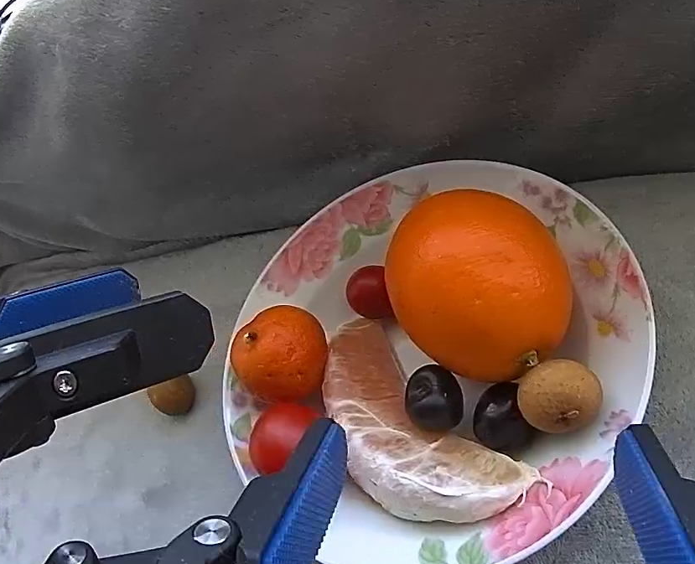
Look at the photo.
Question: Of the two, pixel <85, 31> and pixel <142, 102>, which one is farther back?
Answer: Pixel <142, 102>.

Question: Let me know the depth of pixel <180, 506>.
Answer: Around 24.2 cm.

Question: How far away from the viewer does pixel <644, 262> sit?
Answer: Around 19.5 cm.

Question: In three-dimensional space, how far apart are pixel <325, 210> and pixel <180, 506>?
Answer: Around 16.9 cm.

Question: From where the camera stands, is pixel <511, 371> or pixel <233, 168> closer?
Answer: Pixel <511, 371>.

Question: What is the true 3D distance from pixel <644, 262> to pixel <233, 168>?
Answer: Around 21.1 cm.

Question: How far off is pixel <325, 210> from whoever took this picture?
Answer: Around 25.1 cm.

